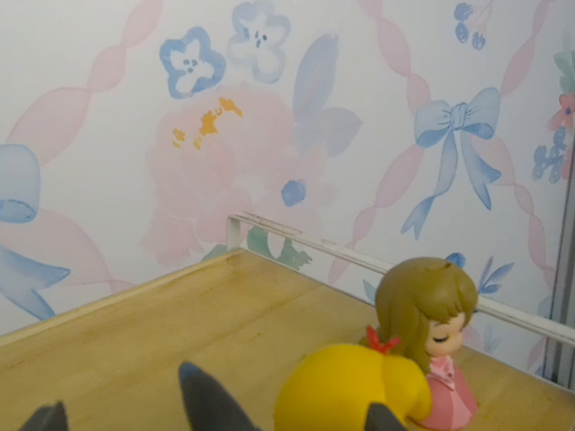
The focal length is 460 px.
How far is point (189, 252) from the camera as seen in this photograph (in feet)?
1.461

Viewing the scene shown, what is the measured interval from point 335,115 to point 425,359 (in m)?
0.349

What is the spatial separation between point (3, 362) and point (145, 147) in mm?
229

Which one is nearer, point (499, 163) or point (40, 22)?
point (40, 22)

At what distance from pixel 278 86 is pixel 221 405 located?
15.43 inches

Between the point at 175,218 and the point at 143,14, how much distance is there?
17.6cm

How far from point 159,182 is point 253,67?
13.8cm

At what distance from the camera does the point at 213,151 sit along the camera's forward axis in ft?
1.421

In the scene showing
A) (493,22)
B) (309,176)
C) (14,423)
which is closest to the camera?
(14,423)

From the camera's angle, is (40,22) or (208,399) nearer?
(208,399)

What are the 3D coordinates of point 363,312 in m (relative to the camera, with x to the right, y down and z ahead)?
(0.037, 0.047, 0.261)

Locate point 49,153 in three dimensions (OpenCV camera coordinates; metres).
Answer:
(-0.197, -0.047, 0.351)

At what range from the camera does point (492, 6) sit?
0.584 meters

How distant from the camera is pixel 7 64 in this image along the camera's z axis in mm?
317

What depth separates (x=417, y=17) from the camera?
1.731ft

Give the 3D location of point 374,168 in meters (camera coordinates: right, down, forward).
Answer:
(0.095, -0.052, 0.550)

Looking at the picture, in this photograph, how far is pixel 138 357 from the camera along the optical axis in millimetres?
209

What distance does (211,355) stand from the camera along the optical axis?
21.5 centimetres

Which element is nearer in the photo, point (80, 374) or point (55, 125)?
point (80, 374)

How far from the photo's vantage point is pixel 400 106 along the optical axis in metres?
0.547

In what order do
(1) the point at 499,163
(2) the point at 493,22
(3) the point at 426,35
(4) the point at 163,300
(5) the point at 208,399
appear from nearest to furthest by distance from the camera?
(5) the point at 208,399, (4) the point at 163,300, (3) the point at 426,35, (2) the point at 493,22, (1) the point at 499,163

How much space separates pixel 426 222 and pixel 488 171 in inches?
4.56

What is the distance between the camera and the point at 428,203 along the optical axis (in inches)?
24.02
